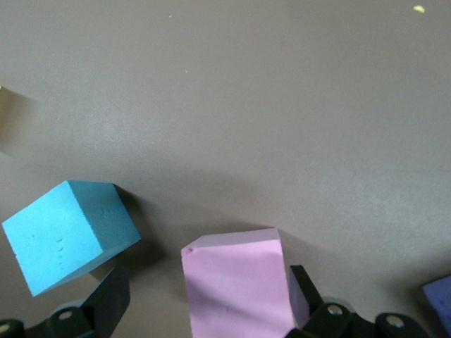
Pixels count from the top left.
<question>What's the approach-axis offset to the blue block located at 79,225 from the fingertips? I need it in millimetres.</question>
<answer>26</answer>
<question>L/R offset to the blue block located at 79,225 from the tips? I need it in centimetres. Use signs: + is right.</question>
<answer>-9.1</answer>
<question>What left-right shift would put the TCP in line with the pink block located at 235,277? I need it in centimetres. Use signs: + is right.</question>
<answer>1.6</answer>
